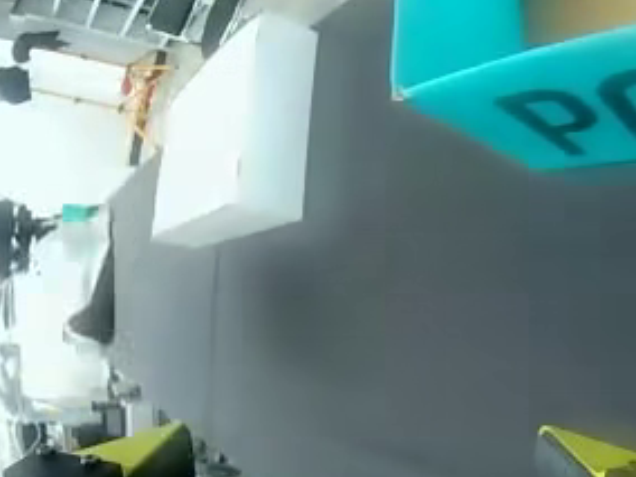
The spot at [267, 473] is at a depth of 24.4 in.
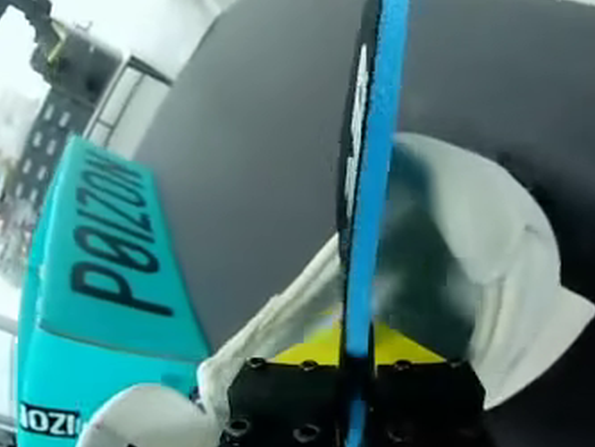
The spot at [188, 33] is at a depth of 101.9 in.
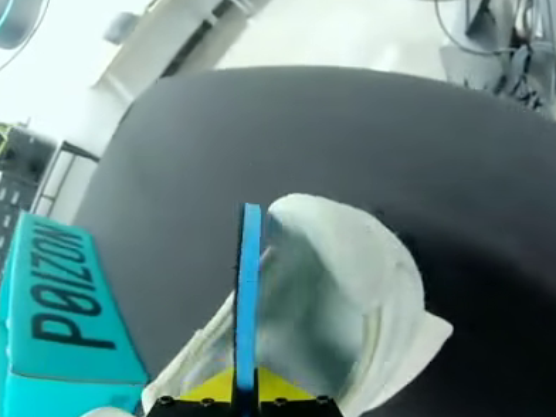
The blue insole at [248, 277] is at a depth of 3.9 in.
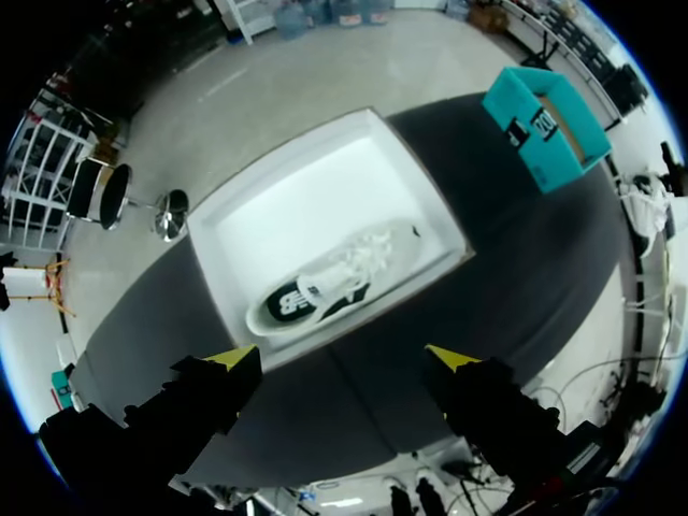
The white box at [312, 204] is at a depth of 16.0 in.
